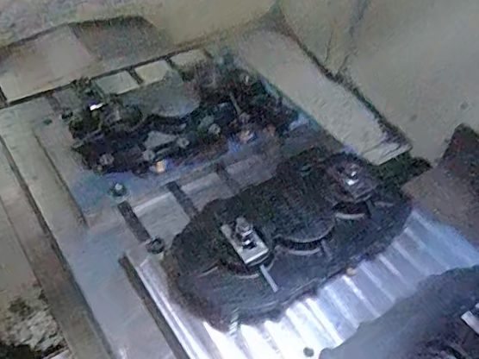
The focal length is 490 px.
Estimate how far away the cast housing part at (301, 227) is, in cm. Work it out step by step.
Edge pixels: (189, 310), (393, 183)
True size: about 37.3 cm
Size in the image = sqrt((393 - 189)^2 + (310 - 183)^2) = 240 px
Distance = focal length * true size / size in the image = 490 * 37.3 / 240 = 76.2 cm
